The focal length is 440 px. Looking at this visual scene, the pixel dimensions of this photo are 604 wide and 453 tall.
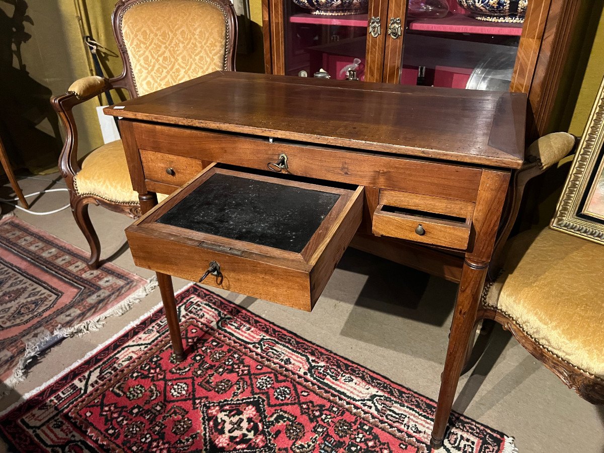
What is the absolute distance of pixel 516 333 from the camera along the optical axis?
3.70ft

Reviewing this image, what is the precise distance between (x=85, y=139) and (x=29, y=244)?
0.93 meters

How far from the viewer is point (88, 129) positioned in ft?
9.38

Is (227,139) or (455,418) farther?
(455,418)

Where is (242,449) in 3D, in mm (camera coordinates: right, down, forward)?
(-173, 645, 1288)

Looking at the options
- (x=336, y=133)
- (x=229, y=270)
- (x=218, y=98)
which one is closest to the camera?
(x=229, y=270)

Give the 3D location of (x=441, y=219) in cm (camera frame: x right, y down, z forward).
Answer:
(31, -1, 98)

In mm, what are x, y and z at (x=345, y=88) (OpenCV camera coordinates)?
(138, -442, 1424)

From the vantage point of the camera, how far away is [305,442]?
4.27ft

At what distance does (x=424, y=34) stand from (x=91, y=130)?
2.24m

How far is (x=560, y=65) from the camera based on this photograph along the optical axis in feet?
4.48

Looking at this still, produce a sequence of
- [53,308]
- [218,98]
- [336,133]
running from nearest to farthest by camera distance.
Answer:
[336,133] → [218,98] → [53,308]

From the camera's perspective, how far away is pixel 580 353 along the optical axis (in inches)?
37.8

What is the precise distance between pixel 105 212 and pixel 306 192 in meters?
1.88

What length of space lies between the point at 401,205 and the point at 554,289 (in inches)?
17.2

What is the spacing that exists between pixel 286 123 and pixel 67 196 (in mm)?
2128

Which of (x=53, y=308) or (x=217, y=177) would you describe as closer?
(x=217, y=177)

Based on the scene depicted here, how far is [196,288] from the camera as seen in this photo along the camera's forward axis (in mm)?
1923

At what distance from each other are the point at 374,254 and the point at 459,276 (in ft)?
1.64

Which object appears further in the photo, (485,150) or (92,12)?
(92,12)

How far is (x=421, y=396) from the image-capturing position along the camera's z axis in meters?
1.42

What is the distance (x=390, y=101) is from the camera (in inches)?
50.0

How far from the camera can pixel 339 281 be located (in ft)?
6.47
